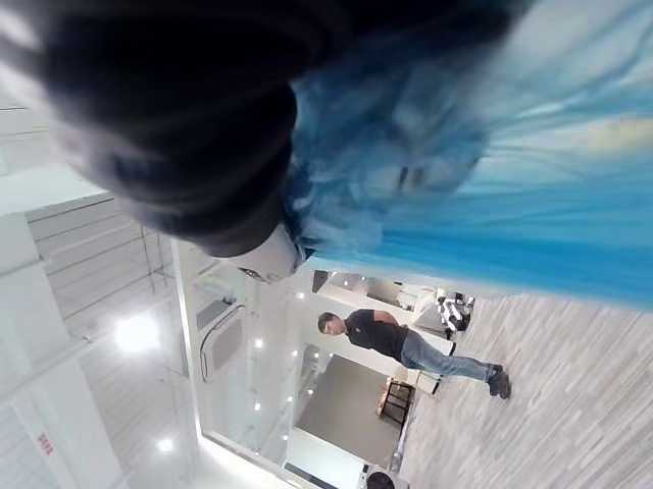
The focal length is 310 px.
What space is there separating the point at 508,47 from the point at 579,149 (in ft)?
0.250

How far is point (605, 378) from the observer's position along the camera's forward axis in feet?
4.127

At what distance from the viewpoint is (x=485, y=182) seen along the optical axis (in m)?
0.101

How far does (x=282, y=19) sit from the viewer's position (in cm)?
4.7

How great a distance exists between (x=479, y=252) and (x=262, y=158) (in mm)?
130

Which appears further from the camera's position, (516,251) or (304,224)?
(516,251)

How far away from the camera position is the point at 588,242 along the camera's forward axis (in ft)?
0.450

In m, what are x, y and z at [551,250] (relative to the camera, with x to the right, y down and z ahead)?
(0.108, -0.003, 0.142)

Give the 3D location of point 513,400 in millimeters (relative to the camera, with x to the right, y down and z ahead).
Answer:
(1253, 927, 1966)

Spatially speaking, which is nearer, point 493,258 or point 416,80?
point 416,80

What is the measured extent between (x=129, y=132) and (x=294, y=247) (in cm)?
6.4

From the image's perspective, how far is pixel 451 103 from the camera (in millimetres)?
81

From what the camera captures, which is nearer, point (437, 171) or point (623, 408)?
point (437, 171)

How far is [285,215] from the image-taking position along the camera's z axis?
0.096 metres

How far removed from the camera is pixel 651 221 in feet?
0.411

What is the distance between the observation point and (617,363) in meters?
1.216

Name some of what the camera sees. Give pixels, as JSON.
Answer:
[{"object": "distant standing person", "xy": [408, 340]}]

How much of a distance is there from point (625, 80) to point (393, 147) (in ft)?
0.244
